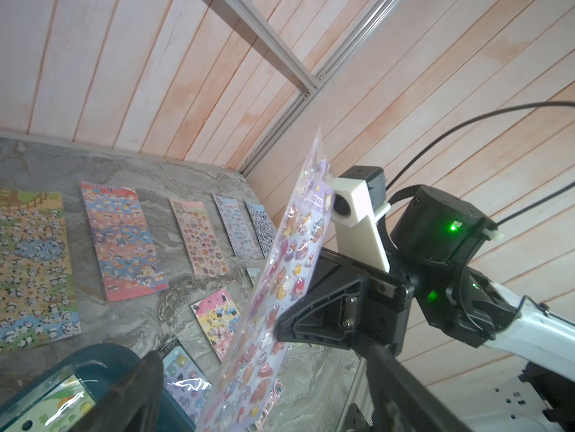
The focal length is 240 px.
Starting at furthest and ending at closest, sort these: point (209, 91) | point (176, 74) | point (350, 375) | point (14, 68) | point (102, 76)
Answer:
point (350, 375), point (209, 91), point (176, 74), point (102, 76), point (14, 68)

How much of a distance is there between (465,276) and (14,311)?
1.628 ft

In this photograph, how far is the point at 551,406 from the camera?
0.365 m

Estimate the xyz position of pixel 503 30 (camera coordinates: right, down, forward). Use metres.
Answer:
(0.501, -0.406, 0.626)

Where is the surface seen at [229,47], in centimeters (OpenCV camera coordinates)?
(-13.2, -35.3, 54.1)

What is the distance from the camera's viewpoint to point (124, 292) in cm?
34.8

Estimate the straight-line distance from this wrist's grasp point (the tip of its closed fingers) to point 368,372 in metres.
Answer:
0.040

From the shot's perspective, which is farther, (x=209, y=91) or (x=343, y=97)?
(x=343, y=97)

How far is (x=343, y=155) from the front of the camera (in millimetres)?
794

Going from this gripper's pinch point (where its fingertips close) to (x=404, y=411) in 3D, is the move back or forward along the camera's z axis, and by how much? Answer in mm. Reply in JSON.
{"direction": "back", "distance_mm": 21}

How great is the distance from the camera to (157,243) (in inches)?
17.55

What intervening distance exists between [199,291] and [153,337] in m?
0.118

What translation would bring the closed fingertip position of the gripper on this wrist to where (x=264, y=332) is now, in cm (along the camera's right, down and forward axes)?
(-0.7, 1.8, 6.0)

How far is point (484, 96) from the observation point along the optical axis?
2.122ft

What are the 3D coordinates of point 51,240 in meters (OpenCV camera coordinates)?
(-0.339, 0.033, 0.315)

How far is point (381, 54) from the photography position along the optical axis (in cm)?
73.3

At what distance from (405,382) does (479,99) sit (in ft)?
2.581

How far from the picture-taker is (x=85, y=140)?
47.1cm

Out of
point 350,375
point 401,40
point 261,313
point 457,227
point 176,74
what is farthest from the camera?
point 401,40

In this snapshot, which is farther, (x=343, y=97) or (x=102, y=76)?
(x=343, y=97)

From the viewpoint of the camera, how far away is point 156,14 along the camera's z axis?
0.407 metres

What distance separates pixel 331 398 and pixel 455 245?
18.72 inches

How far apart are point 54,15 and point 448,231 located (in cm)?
56.5

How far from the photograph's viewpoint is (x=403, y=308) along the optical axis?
0.647 feet

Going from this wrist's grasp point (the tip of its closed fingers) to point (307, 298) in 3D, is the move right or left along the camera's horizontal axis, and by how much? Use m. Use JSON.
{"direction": "right", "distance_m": 0.023}

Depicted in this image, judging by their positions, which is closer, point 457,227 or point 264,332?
point 264,332

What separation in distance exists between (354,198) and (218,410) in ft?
0.499
